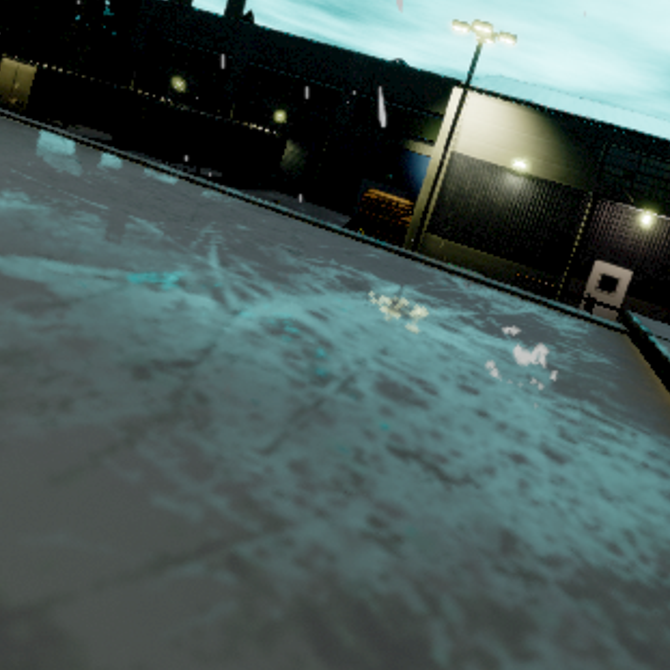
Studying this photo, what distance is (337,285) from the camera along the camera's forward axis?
852 millimetres

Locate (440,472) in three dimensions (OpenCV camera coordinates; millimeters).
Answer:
(63, 78, 435)

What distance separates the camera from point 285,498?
351 millimetres

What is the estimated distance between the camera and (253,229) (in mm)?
1054

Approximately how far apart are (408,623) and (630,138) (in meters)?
28.5

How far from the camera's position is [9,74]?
31.8 metres

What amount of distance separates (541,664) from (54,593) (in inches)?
7.3

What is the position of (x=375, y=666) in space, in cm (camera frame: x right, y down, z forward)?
(1, 11, 27)

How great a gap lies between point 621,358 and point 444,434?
0.58m

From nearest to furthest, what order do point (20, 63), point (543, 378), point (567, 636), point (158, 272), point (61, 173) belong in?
point (567, 636)
point (158, 272)
point (543, 378)
point (61, 173)
point (20, 63)

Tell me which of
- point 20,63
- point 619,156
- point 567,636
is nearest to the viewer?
point 567,636

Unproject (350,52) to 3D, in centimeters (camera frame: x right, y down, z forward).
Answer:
(102, -1815, 4174)

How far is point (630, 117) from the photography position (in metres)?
30.8

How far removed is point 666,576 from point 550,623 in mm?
115

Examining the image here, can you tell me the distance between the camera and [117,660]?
0.77ft

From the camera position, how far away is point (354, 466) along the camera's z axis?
41 cm

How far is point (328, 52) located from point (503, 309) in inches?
1769

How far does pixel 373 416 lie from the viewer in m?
0.49

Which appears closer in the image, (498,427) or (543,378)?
(498,427)

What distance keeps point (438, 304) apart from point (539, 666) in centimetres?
66

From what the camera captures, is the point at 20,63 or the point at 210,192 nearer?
the point at 210,192

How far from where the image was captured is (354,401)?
50 cm

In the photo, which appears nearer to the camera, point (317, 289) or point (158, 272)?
point (158, 272)
